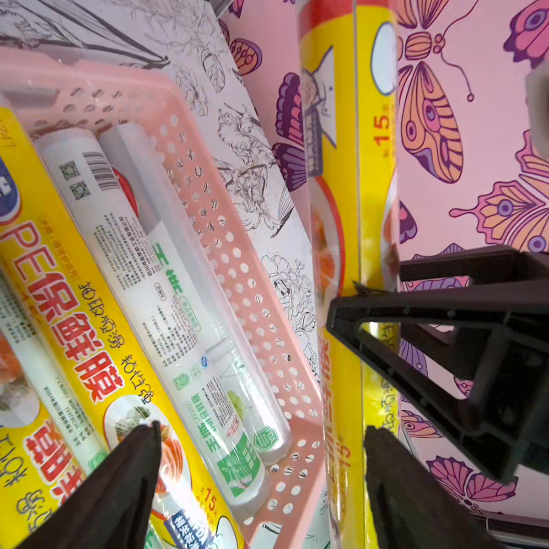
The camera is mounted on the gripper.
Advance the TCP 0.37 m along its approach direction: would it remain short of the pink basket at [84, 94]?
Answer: Nope.
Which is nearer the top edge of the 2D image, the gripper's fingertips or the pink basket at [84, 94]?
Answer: The pink basket at [84, 94].
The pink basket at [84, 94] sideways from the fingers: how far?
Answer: Left 114 mm.
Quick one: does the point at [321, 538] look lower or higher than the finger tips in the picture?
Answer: Lower.
